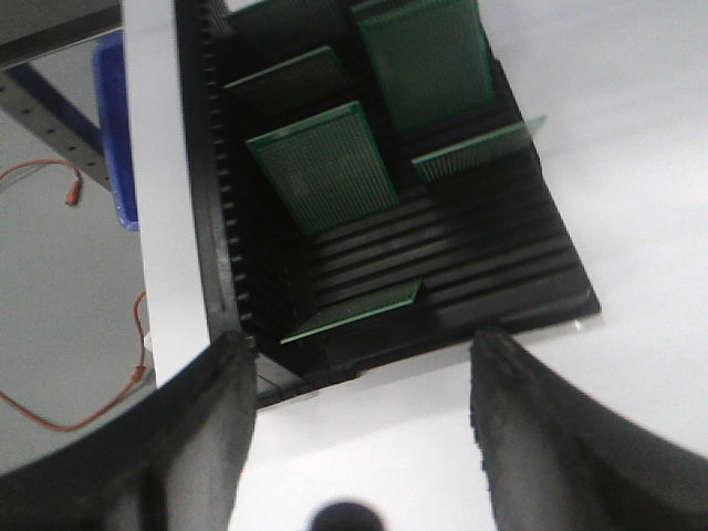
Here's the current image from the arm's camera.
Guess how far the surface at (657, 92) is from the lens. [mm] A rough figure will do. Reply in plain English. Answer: That's 342 millimeters.
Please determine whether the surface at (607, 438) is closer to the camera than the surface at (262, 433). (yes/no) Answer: yes
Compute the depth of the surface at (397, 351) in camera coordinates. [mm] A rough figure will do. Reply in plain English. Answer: It's about 292 millimeters away.
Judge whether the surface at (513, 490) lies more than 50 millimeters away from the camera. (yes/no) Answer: yes
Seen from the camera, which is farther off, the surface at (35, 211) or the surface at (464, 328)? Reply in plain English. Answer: The surface at (35, 211) is deeper.
